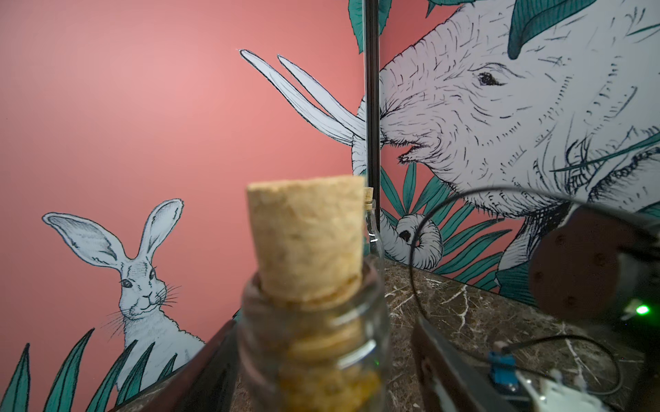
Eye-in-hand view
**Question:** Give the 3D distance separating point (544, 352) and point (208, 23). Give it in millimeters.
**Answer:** 814 millimetres

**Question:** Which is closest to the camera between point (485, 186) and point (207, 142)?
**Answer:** point (207, 142)

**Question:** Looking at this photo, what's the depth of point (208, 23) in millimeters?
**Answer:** 434 millimetres

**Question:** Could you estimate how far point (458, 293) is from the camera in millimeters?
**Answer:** 560 millimetres

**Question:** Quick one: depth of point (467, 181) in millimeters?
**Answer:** 623 millimetres

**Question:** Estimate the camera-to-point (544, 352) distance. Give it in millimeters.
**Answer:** 394 millimetres

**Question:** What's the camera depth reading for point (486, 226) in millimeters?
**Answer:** 609 millimetres

